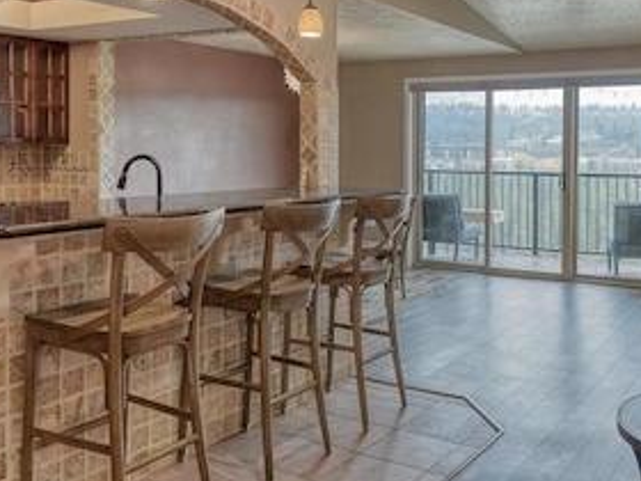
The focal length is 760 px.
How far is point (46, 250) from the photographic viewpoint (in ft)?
9.30

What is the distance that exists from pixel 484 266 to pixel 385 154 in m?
1.60

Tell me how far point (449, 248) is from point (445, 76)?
183 centimetres

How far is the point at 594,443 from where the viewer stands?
3462 millimetres

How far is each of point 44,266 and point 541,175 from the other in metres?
5.72

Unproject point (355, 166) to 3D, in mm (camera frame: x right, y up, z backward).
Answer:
(407, 841, -8436)

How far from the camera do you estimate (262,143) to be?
25.9 feet

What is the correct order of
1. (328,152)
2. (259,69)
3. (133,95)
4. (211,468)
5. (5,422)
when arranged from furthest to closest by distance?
(259,69) > (133,95) > (328,152) > (211,468) > (5,422)

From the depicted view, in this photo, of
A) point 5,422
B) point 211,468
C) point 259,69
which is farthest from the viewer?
point 259,69

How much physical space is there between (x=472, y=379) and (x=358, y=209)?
4.57 ft

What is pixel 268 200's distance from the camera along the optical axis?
3.61 metres

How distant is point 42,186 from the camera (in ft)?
20.3

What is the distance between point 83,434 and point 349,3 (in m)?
3.07

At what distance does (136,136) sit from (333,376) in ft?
10.2

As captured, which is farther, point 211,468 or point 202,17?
point 202,17

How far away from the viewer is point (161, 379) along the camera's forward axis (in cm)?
333

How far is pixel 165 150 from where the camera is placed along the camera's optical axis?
265 inches

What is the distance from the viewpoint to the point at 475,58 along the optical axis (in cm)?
754

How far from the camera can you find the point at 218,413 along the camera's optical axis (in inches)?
143

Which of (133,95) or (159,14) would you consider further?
(133,95)

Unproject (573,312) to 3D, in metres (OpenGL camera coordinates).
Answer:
(2.03, -0.57, -6.06)

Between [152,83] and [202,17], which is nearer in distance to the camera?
[202,17]

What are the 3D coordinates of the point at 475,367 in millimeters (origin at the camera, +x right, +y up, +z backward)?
(933, -748, -4615)
